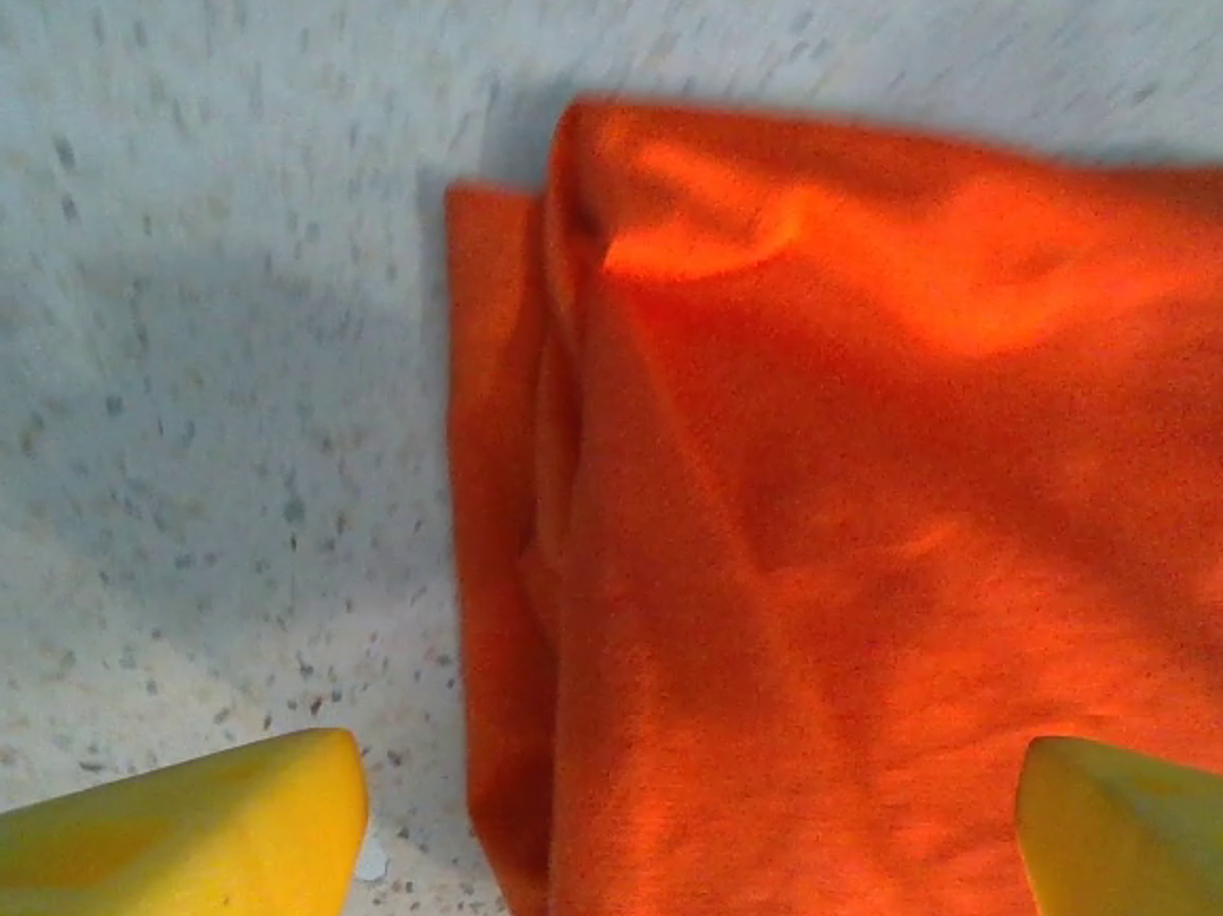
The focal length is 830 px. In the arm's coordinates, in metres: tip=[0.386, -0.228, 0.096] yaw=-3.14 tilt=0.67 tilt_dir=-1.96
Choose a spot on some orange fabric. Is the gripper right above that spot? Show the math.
Orange fabric: at (885, 458)
Where the gripper would land: (615, 723)
Gap right in the image ~ 0.057 m
Gap up in the image ~ 0.048 m
Image right, in the arm's axes = (cos(yaw), sin(yaw)) = (cos(-3.14), sin(-3.14)) = (-1.000, -0.002)
Image up, in the arm's axes = (-sin(yaw), cos(yaw)) = (0.002, -1.000)
Move = gap right * image right + gap up * image up = 0.057 * (-1.000, -0.002) + 0.048 * (0.002, -1.000) = (-0.057, -0.048) m
Goal = tip + move = (0.386, -0.228) + (-0.057, -0.048) = (0.329, -0.276) m
Distance to move = sqrt((-0.057)**2 + (-0.048)**2) = 0.075 m
Lined up (within 0.02 m)? 0.075 >= 0.02, so no
